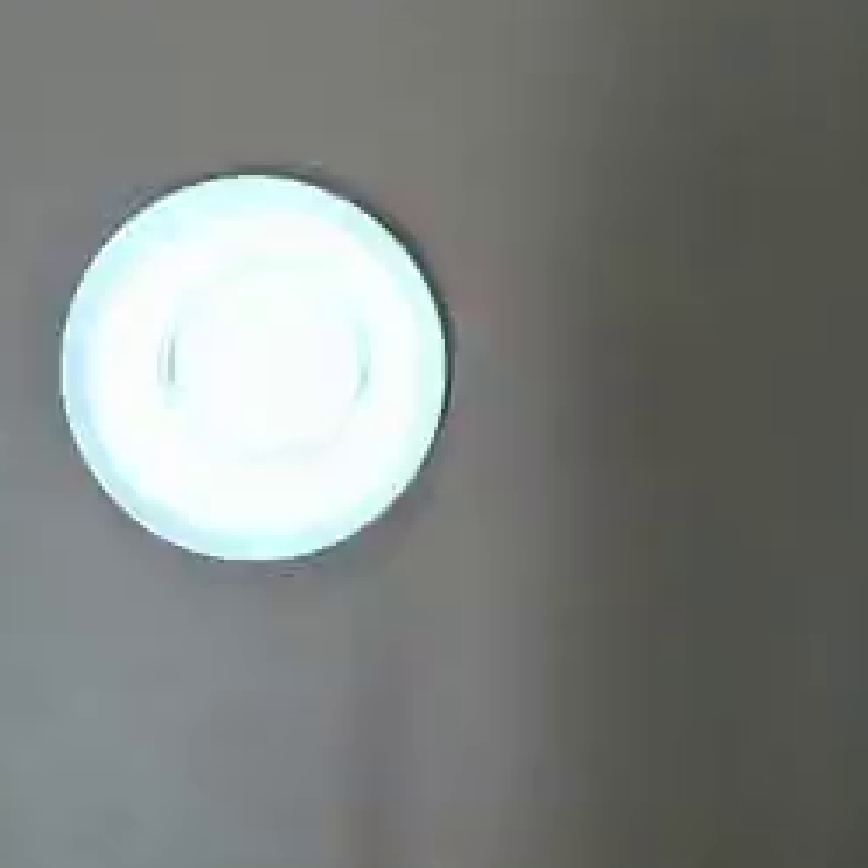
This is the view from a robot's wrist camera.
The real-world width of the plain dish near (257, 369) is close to 19.0 cm.
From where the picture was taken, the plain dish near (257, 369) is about 67.3 cm away.
